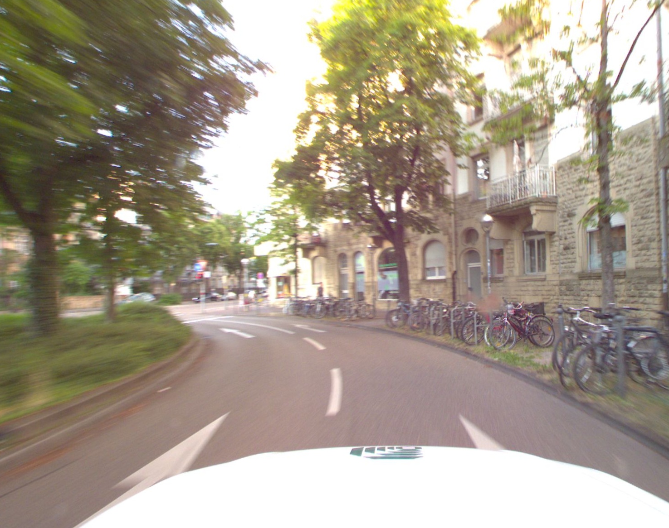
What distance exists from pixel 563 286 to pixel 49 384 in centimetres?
1418

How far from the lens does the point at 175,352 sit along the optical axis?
33.3ft

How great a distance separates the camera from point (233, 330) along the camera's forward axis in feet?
62.0

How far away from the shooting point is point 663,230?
10.3 m

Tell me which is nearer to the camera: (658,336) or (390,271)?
(658,336)

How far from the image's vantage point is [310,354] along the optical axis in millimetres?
10483

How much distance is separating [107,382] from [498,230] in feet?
47.9

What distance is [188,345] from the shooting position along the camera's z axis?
11.8m

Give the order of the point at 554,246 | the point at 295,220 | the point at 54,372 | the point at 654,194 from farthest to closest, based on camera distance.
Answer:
the point at 295,220 > the point at 554,246 > the point at 654,194 > the point at 54,372

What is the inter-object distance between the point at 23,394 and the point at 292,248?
22.6 metres

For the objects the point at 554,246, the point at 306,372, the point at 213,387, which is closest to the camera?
the point at 213,387

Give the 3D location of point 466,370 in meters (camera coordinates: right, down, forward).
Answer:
(2.48, 1.95, 7.89)

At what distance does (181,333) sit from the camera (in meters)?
12.0

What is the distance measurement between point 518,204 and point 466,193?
15.2 feet

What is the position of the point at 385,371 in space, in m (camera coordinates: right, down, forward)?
(0.97, 1.95, 8.00)

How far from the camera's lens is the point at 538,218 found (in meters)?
14.8

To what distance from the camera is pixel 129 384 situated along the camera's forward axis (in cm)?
712

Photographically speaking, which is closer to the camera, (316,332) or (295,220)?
(316,332)

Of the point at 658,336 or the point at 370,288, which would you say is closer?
the point at 658,336

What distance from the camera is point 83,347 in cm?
899

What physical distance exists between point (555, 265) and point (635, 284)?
3844 mm

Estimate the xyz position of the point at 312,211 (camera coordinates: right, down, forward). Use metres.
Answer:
(-0.99, -2.50, 21.71)

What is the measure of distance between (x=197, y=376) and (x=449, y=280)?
14.8 metres
